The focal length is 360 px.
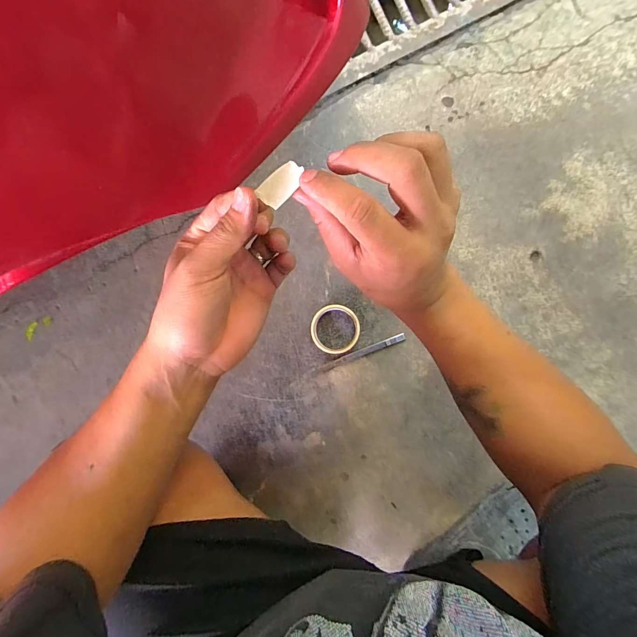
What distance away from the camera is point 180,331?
0.792ft

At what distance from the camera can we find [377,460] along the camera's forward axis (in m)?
0.67

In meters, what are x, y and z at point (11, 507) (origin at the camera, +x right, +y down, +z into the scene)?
(-0.216, 0.133, 0.254)

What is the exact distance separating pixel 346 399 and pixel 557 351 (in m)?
0.39

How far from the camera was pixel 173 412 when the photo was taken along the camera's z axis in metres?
0.27

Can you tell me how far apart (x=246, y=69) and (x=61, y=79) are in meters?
0.12

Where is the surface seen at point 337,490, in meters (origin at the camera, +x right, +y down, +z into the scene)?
(0.037, 0.325, 0.680)

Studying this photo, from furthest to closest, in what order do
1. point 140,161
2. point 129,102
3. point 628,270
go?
point 628,270 → point 140,161 → point 129,102

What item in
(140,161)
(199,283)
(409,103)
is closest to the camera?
(199,283)

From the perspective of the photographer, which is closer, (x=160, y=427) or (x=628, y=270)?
(x=160, y=427)

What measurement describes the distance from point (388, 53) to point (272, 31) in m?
0.63

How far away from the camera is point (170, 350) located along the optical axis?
0.812 feet

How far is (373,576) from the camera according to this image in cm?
35.3

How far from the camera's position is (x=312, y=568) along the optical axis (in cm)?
41.7

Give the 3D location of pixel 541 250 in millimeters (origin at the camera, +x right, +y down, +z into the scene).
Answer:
(406, -124, 656)

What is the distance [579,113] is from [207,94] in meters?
0.73

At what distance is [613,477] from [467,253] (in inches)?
18.62

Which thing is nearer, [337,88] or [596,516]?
[596,516]

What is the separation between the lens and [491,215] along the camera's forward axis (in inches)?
26.50

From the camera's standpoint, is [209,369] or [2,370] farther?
[2,370]

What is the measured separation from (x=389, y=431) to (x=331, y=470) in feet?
0.44

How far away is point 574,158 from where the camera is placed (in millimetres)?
658

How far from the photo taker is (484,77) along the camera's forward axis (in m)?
0.71
